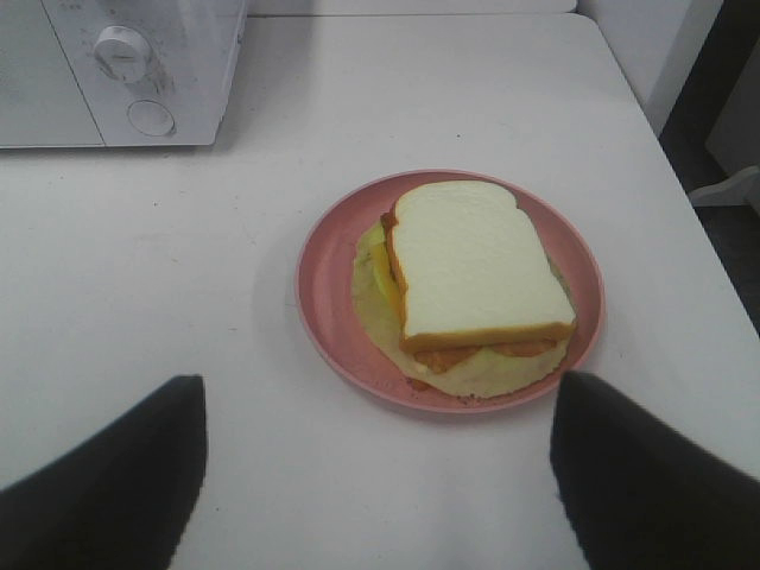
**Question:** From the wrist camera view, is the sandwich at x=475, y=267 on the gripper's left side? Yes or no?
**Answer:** no

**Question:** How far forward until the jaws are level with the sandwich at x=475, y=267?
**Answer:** around 25.6 centimetres

